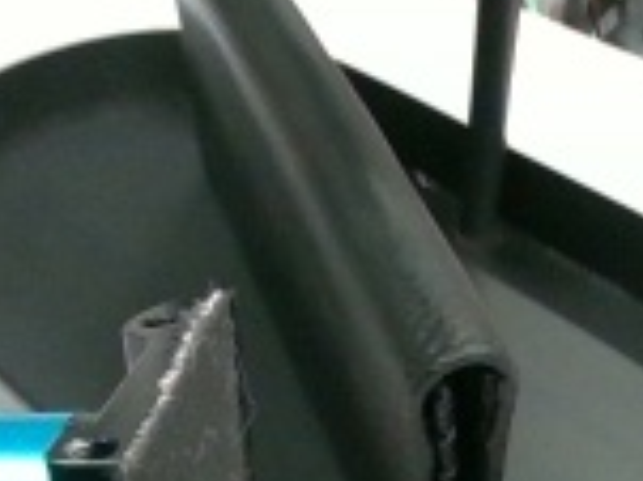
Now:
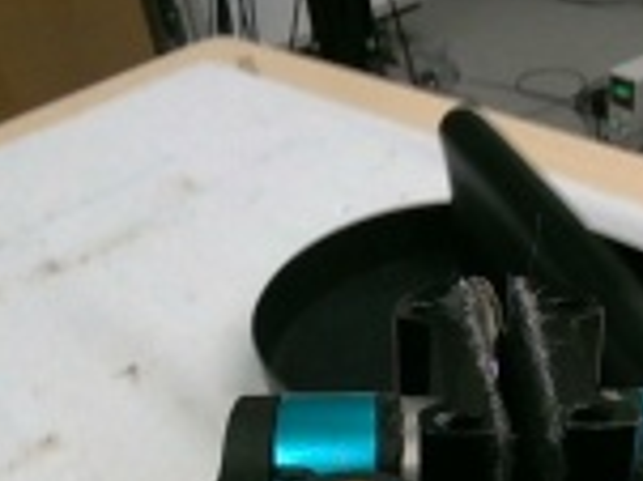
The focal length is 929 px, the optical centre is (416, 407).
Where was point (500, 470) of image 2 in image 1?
on the gripper
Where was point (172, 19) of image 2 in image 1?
out of view
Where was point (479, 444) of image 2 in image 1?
on the gripper
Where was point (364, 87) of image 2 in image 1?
out of view
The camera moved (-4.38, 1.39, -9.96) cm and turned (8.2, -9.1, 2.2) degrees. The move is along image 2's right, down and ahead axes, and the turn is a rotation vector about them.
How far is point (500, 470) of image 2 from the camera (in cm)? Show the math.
In image 1: it moves with the camera, so can't triangulate
Depth by eye ≈ 8.6 cm
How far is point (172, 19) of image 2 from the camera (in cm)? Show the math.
In image 1: out of view, so can't triangulate
Depth by eye ≈ 200.3 cm
